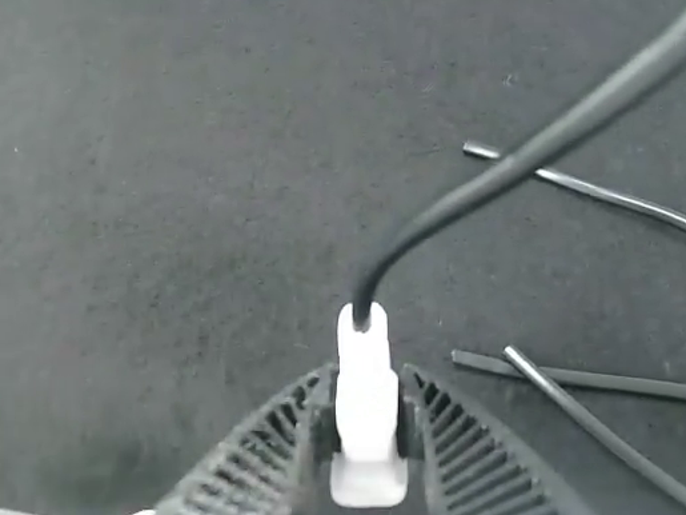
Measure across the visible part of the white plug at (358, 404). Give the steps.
True size ~ 1.3 cm
Opposite edges: (336, 404), (398, 404)
Size in pixels = 398 - 336 = 62 px
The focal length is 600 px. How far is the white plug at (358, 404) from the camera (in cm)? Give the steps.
Depth = focal length * true size / size in pixels = 600 * 1.3 / 62 = 12.6 cm
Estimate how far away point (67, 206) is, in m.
0.25
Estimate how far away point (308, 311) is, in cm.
21.6
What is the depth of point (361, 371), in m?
0.12
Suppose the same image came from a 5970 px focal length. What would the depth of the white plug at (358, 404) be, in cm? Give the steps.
Depth = focal length * true size / size in pixels = 5970 * 1.3 / 62 = 125.2 cm
